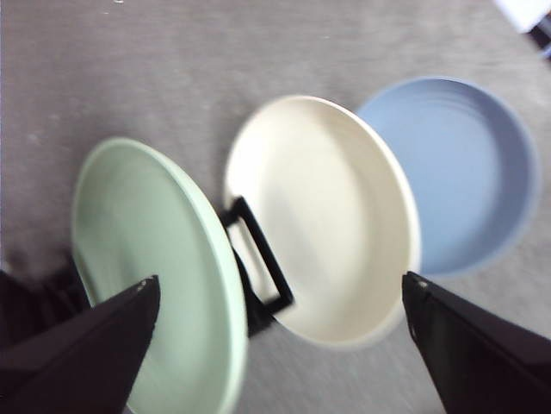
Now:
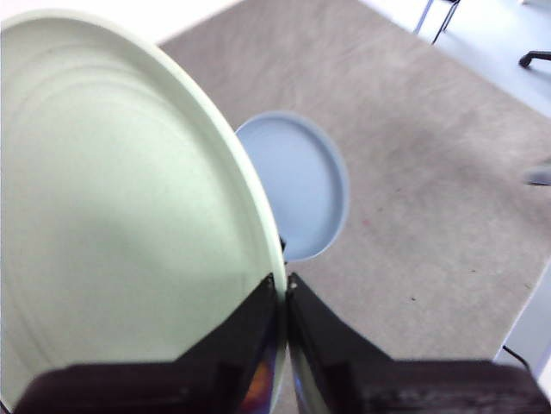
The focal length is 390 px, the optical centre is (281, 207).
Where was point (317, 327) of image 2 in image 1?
on the gripper
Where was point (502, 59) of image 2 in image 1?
out of view
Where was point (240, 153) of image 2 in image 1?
moved
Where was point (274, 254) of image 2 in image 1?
moved
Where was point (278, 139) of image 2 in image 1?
[444, 115]
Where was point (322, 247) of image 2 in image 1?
[445, 267]
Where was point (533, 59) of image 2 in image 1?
out of view
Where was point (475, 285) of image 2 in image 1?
out of view
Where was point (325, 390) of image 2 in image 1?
on the gripper
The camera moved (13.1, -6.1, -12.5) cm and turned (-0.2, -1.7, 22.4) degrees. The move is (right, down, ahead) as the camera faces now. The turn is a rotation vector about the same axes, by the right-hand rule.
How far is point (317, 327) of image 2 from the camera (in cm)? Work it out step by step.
Match in image 1: it moves with the camera, so can't triangulate
Depth ≈ 9.2 cm
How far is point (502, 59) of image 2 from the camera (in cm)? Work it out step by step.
Match in image 1: out of view, so can't triangulate
Depth ≈ 214.9 cm
